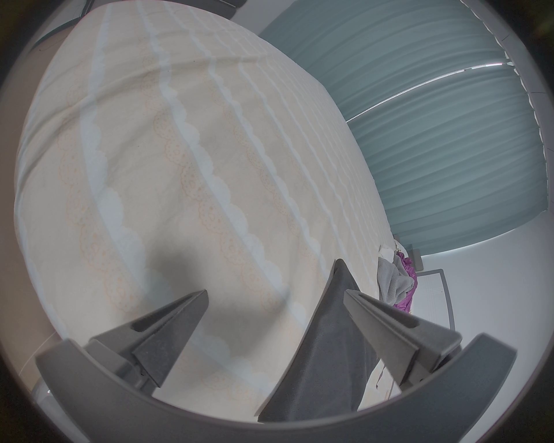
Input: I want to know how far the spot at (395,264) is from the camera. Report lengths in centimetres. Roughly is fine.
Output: It's about 49 cm away.
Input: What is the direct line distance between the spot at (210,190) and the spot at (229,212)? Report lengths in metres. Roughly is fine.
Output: Around 0.02 m, point to point.
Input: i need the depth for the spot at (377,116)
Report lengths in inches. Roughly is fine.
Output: Roughly 41 in.
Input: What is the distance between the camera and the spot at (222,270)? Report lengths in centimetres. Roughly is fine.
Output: 10 cm, roughly.
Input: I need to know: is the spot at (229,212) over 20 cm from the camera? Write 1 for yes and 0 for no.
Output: 0
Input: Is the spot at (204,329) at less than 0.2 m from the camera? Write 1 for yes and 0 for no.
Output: 1
